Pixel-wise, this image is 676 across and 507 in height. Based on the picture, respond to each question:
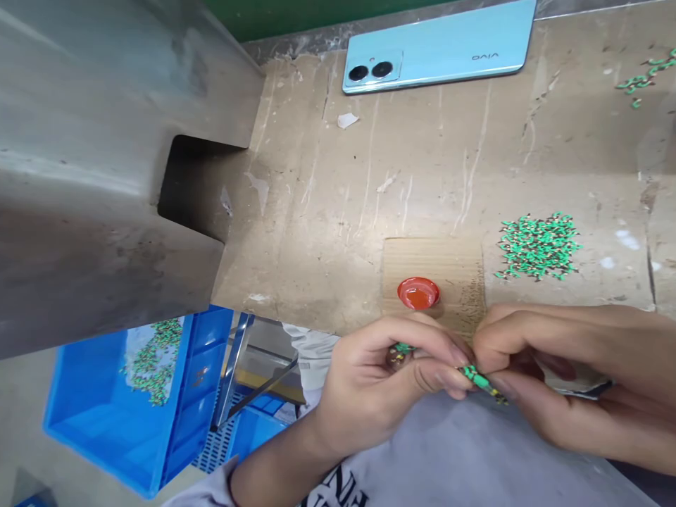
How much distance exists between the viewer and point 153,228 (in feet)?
0.748

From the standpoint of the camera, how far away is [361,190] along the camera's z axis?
0.756ft

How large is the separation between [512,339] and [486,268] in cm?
11.6

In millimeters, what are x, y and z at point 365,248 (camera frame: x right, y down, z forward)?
(30, -6, 228)

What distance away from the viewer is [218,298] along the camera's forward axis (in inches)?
12.11

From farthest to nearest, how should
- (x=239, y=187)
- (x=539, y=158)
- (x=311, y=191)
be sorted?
1. (x=239, y=187)
2. (x=311, y=191)
3. (x=539, y=158)

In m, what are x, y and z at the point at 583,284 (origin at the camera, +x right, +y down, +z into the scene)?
(0.196, 0.033, 0.155)

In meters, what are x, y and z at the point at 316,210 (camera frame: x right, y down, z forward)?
(-0.023, -0.063, 0.251)

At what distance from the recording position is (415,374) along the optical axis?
4.74 inches

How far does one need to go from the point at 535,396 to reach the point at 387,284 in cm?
14.0

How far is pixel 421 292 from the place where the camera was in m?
0.171

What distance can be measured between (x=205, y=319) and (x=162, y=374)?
17.09 inches

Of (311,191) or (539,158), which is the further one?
(311,191)

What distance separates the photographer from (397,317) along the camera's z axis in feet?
0.402

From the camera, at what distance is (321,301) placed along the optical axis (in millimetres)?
247

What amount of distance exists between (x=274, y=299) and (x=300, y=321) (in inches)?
1.83

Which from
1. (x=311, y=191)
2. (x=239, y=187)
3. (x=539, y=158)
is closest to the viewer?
(x=539, y=158)

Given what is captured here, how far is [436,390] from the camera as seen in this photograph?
0.114 metres

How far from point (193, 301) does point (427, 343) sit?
0.960 feet

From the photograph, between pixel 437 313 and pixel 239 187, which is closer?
pixel 437 313

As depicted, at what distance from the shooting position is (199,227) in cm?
32.2

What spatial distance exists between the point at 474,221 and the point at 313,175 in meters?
0.180
